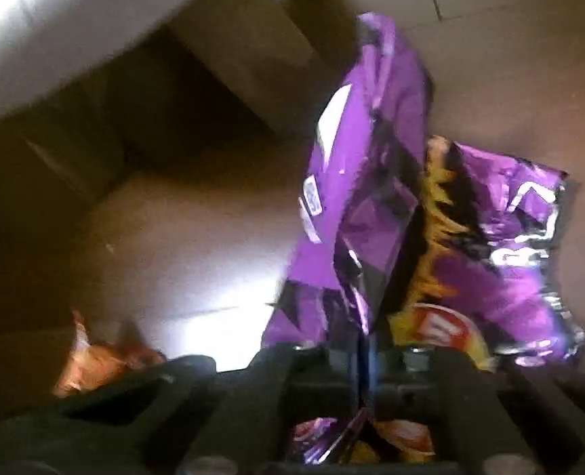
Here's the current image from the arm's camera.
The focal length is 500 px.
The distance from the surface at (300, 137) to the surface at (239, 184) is 4.6 centimetres.
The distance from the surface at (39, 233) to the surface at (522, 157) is 35.0 centimetres.
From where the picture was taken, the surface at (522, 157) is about 21.9 centimetres away.
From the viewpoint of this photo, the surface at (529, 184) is 21.5 centimetres away.
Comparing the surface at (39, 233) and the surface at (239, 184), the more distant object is the surface at (39, 233).
